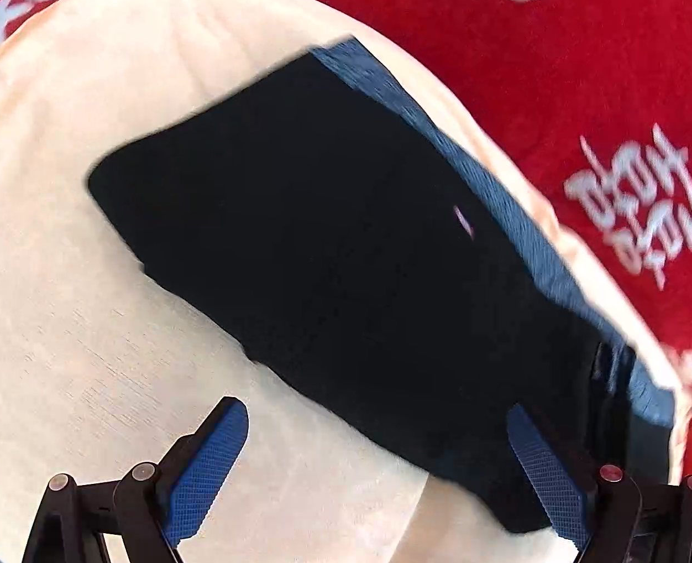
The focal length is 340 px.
Between the spot at pixel (627, 140) and the spot at pixel (345, 23), which is at greater depth? the spot at pixel (345, 23)
Find the distance between the spot at pixel (231, 36) and the camera. Use cm. 24.0cm
Which is the far one, the spot at pixel (408, 500) or the spot at pixel (619, 237)? the spot at pixel (619, 237)
Estimate depth: the spot at pixel (197, 45). Use cm. 22.3cm
Depth to the spot at pixel (399, 433), please. Use cm. 20.2cm
Estimate the true distance between the spot at pixel (619, 237) and the spot at pixel (231, 36). Use cm. 42.9cm
